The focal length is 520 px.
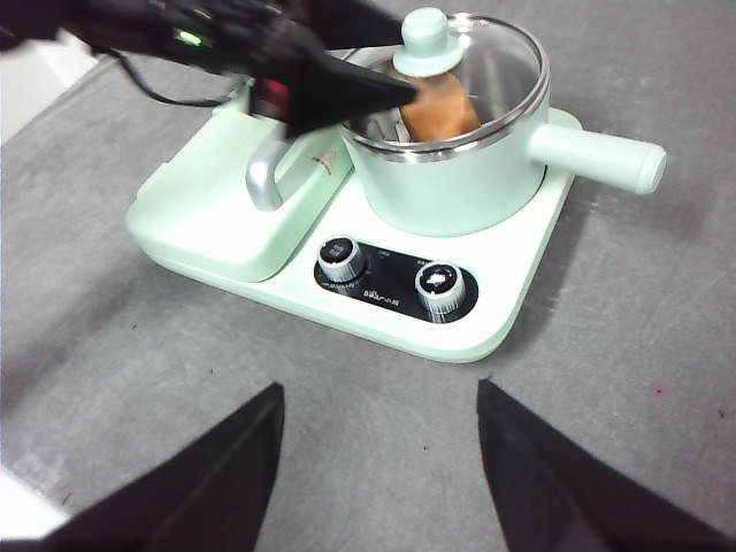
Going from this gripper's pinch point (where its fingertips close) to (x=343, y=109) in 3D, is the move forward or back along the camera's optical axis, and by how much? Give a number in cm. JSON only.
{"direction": "forward", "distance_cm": 21.0}

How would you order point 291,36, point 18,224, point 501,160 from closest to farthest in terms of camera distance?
point 291,36, point 501,160, point 18,224

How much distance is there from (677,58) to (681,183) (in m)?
0.181

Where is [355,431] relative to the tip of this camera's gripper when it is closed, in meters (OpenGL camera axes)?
(-0.017, -0.086, -0.257)

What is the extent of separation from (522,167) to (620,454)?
200 mm

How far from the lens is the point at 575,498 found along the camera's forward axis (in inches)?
2.91

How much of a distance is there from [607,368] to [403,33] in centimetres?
26.9

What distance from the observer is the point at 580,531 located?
0.071m

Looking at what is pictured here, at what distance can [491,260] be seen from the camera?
37.7cm

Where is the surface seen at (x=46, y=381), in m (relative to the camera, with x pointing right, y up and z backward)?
(-0.306, -0.099, -0.482)

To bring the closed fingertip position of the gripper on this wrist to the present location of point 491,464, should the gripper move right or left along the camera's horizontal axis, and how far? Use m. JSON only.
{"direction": "right", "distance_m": 0.023}

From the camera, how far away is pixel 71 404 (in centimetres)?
45.9

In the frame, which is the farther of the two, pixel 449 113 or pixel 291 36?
pixel 449 113

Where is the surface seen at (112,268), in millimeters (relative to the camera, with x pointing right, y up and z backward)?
(-282, 6, -555)

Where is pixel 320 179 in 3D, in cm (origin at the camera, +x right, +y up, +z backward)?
(-4.8, 7.9, -43.6)

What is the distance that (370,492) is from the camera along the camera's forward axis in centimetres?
35.3

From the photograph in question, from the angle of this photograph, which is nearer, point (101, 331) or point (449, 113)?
point (449, 113)

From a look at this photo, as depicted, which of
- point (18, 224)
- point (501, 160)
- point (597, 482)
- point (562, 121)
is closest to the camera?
point (597, 482)

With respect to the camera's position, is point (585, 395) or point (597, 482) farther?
point (585, 395)

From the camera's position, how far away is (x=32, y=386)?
482 millimetres

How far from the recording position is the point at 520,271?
1.199 ft

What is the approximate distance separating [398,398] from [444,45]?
25.1 cm

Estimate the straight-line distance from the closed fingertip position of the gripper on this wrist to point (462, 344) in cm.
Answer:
22.8

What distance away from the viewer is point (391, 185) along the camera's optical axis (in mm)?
372

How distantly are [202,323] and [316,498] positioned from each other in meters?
0.201

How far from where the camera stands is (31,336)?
522 mm

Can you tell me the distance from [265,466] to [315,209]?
1.126 ft
